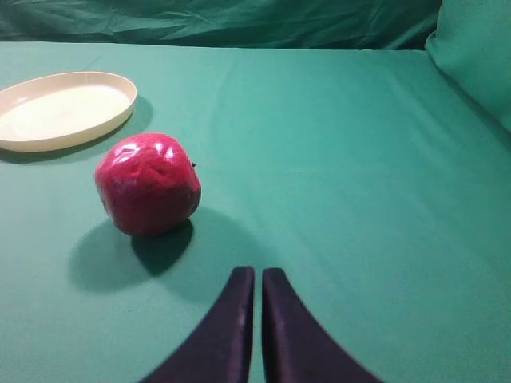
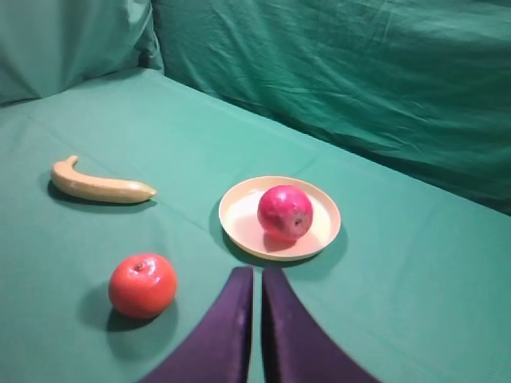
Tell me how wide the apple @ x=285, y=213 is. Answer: 7.6 cm
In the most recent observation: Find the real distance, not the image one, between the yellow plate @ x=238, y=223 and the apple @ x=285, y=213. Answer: 10.0 cm
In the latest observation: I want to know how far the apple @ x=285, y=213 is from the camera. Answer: 52.7 cm
